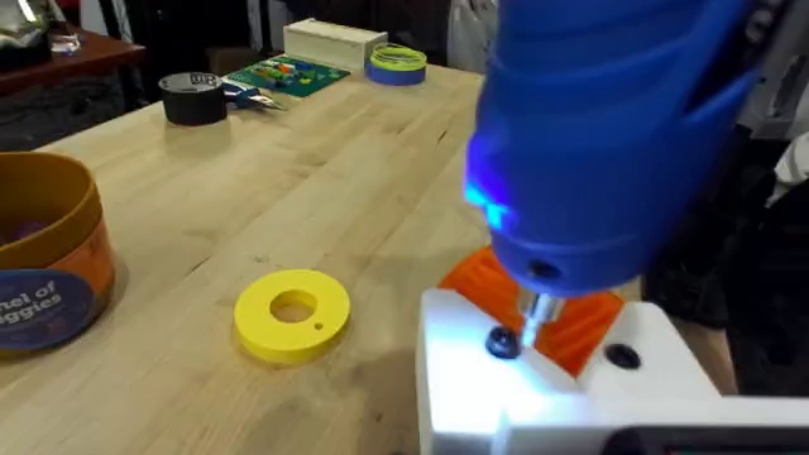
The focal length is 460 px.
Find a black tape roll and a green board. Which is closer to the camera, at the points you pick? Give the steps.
Black tape roll: at (195, 106), depth ≈ 64.4 cm
Green board: at (312, 76), depth ≈ 85.4 cm
Depths: 64.4 < 85.4
Closer to the camera: black tape roll
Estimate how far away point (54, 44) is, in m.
1.217
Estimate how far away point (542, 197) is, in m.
0.109
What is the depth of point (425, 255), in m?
0.455
